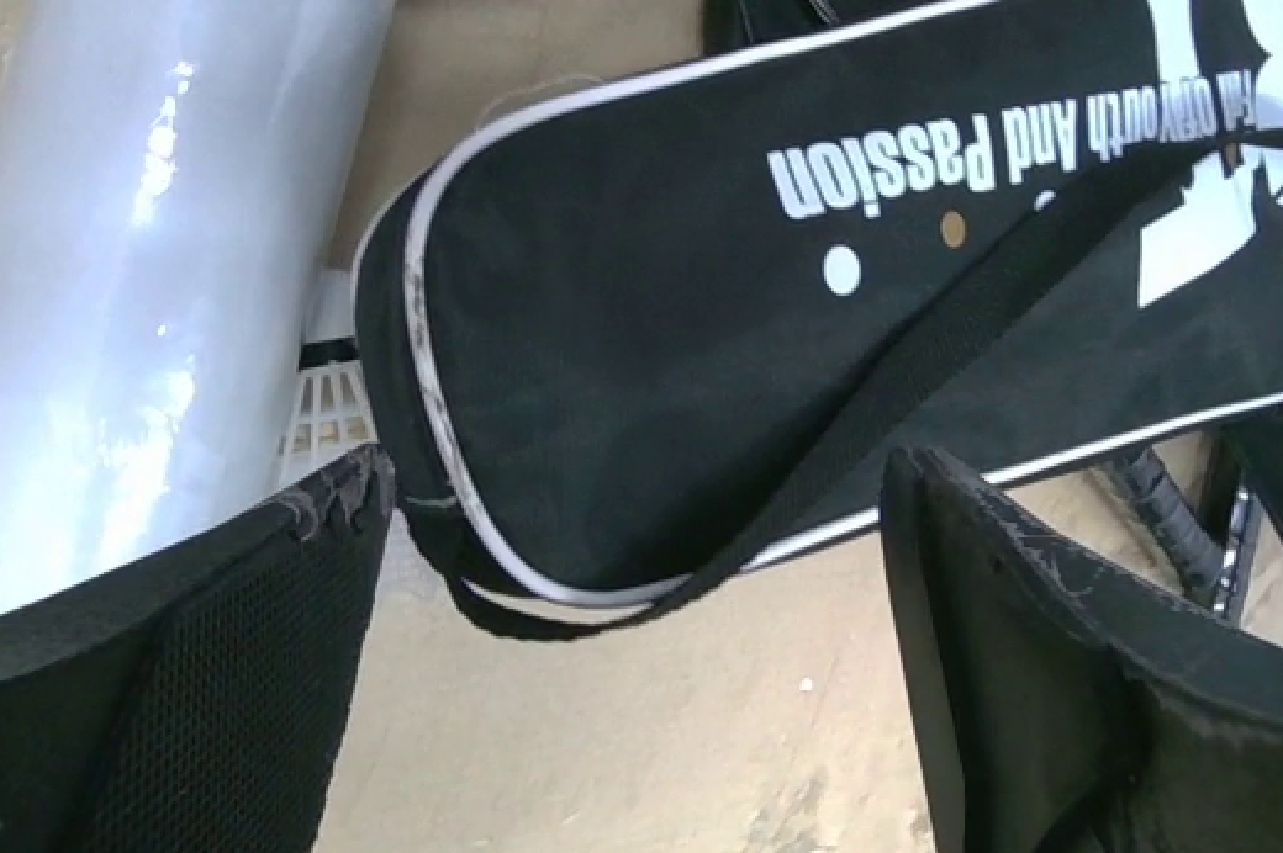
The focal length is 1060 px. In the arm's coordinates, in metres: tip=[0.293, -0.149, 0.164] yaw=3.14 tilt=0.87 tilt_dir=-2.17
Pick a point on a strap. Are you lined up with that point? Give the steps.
Strap: at (1057, 232)
Going straight down, the gripper lands at: (511, 395)
Offset right in the image ≈ 0.151 m
Offset up in the image ≈ 0.021 m
Image right, in the arm's axes = (cos(yaw), sin(yaw)) = (cos(3.14), sin(3.14)) = (-1.000, 0.002)
Image up, in the arm's axes = (-sin(yaw), cos(yaw)) = (-0.002, -1.000)
Move = offset right × image right + offset up × image up = 0.151 × (-1.000, 0.002) + 0.021 × (-0.002, -1.000) = (-0.151, -0.021) m
New position = tip + move = (0.293, -0.149) + (-0.151, -0.021) = (0.142, -0.170) m
Distance to move = √((-0.151)² + (-0.021)²) = 0.152 m
Lined up (within 0.02 m)? 0.152 ≥ 0.02, so no
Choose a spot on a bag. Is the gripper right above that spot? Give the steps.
Bag: at (985, 225)
Going straight down, the gripper lands at: (511, 395)
Offset right in the image ≈ 0.126 m
Offset up in the image ≈ 0.024 m
Image right, in the arm's axes = (cos(yaw), sin(yaw)) = (cos(3.14), sin(3.14)) = (-1.000, 0.002)
Image up, in the arm's axes = (-sin(yaw), cos(yaw)) = (-0.002, -1.000)
Move = offset right × image right + offset up × image up = 0.126 × (-1.000, 0.002) + 0.024 × (-0.002, -1.000) = (-0.126, -0.024) m
New position = tip + move = (0.293, -0.149) + (-0.126, -0.024) = (0.167, -0.173) m
Distance to move = √((-0.126)² + (-0.024)²) = 0.128 m
Lined up (within 0.02 m)? 0.128 ≥ 0.02, so no
